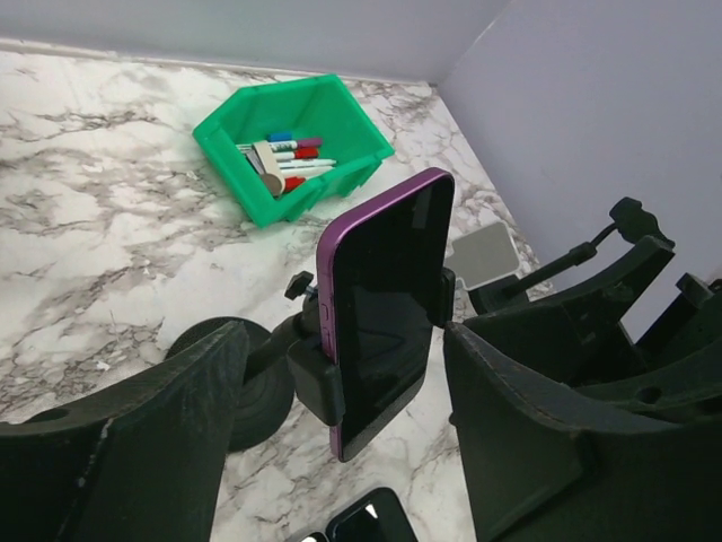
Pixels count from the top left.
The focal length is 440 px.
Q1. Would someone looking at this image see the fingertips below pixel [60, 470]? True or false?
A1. False

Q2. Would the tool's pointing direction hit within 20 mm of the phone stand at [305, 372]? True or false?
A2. False

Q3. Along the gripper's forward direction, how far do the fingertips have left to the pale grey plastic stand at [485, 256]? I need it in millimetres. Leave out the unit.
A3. 251

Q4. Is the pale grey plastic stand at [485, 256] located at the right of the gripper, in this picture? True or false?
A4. True

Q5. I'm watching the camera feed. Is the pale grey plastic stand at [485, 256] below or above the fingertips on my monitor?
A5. Above

